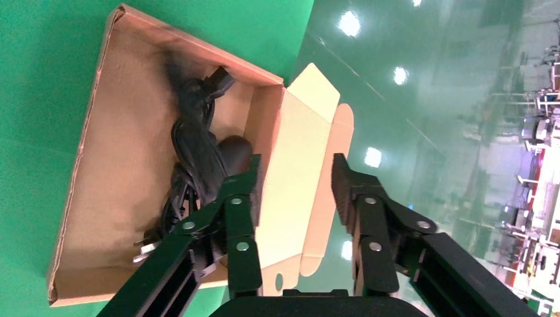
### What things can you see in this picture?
I can see an open box with dark cables inside, a green surface, a shiny floor with light reflections, some blurry furniture in the background, and the black gripper.

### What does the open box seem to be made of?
It seems to be made of cardboard.

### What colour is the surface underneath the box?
The surface under the box is green.

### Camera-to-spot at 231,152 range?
34 cm

